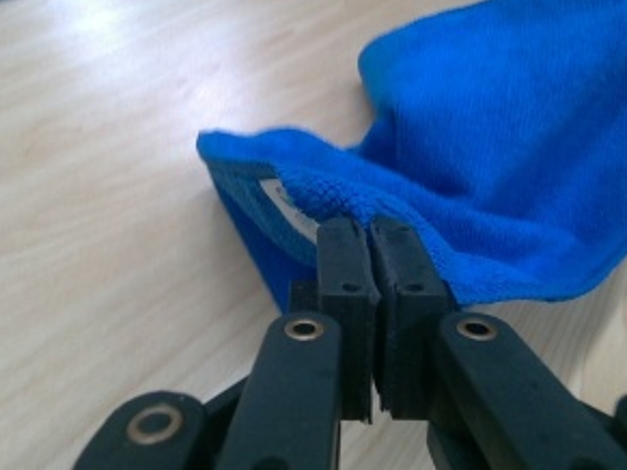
In this image, the depth of the spot at pixel x=171, y=432 is roughly 0.056 metres.
From the lens, the blue cloth seen at x=528, y=151 is about 0.202 metres away.
The spot at pixel x=134, y=220 appears at a camera distance of 0.223 metres.
The camera depth at the spot at pixel x=537, y=117 is 0.201 metres.
The distance from the camera to the spot at pixel x=59, y=70 is 0.303 metres.
